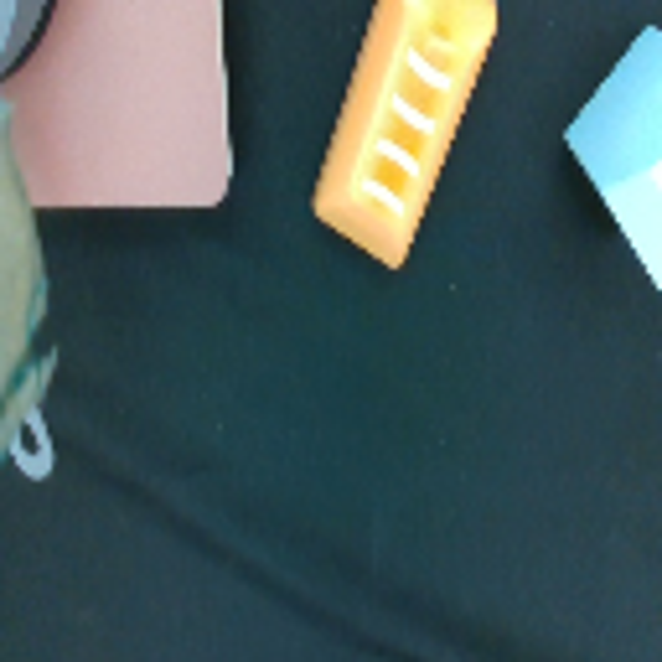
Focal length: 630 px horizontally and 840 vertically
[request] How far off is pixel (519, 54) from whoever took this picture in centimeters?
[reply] 28.7 centimeters, roughly.
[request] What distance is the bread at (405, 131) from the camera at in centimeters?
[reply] About 27.4 centimeters.
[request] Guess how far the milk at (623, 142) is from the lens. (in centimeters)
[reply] It's roughly 26.8 centimeters from the lens.
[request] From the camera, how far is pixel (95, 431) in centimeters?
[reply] Pixel (95, 431) sits about 33.6 centimeters away.
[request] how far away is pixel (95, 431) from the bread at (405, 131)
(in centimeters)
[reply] That's roughly 19.9 centimeters.
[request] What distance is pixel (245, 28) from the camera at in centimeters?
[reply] It's 28.2 centimeters away.
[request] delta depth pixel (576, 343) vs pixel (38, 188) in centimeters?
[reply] Close to 6.0 centimeters.
